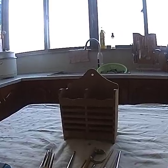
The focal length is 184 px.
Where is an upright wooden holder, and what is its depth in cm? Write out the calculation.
Location: (89, 112)
Edges: (86, 140), (89, 69)
Span in pixels = √((89 − 86)² + (140 − 69)²) = 71 px
Physical span ≈ 19.5 cm
Depth = focal length × physical span / span in pixels = 184 × 19.5 / 71 = 50.5 cm
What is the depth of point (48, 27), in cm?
233.8
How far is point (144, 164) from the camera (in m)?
0.366
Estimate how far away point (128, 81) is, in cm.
158.3
